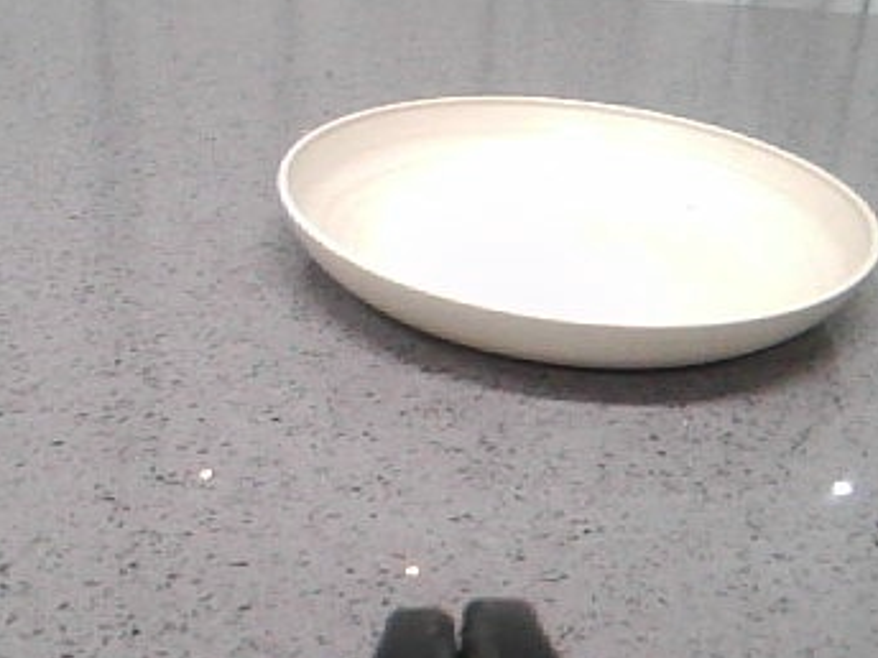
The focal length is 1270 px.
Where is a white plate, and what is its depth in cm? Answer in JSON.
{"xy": [570, 233], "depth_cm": 44.7}
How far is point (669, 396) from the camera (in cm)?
35.8
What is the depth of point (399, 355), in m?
0.366
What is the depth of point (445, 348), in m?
0.372
